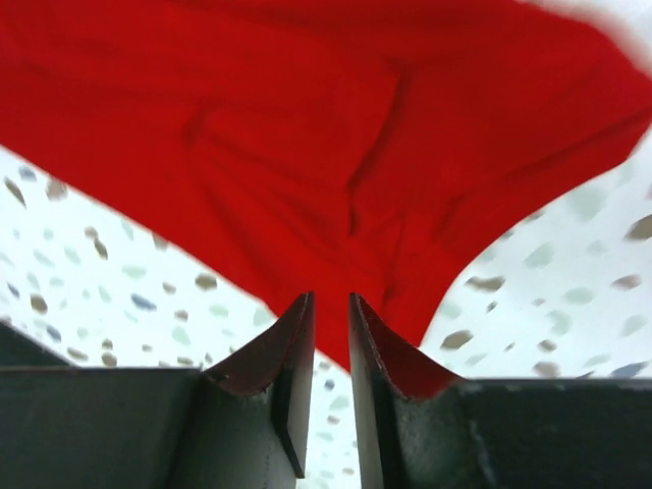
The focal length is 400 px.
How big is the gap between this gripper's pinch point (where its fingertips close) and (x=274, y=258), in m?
0.089

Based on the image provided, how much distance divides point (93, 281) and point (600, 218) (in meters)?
0.320

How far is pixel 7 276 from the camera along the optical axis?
301 mm

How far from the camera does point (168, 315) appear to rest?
0.954 ft

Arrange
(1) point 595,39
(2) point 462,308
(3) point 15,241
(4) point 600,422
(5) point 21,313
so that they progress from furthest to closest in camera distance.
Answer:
1. (5) point 21,313
2. (3) point 15,241
3. (2) point 462,308
4. (1) point 595,39
5. (4) point 600,422

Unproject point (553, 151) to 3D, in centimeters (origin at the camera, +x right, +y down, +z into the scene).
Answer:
(10.0, -4.5, 18.1)

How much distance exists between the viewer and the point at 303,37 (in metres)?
0.170

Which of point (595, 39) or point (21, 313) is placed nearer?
point (595, 39)

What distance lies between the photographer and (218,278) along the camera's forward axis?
0.861 feet

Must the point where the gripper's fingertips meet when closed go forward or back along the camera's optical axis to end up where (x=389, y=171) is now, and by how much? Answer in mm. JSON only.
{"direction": "forward", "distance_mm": 46}

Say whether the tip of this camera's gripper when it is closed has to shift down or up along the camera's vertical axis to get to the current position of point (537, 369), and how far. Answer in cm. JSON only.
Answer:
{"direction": "down", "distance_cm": 5.8}

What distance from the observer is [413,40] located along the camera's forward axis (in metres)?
0.167

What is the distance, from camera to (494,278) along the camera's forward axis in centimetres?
22.4

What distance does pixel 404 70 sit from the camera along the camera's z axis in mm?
174

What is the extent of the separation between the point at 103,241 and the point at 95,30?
5.23 inches

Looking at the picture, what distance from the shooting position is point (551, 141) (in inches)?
7.04

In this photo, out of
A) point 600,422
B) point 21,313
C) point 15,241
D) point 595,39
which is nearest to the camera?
point 600,422

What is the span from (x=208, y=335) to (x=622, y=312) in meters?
0.266

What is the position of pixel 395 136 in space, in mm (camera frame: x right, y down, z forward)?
(29, -54, 188)

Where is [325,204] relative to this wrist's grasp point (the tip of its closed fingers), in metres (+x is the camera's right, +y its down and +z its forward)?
(-0.003, -0.042, 0.058)

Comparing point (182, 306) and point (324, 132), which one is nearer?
point (324, 132)

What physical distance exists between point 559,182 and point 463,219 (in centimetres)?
4.7

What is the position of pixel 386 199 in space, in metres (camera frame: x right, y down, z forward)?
(0.026, -0.026, 0.202)

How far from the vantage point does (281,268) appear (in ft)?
0.766

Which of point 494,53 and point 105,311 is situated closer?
point 494,53

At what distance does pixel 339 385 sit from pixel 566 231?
7.30 inches

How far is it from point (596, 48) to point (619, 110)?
29 mm
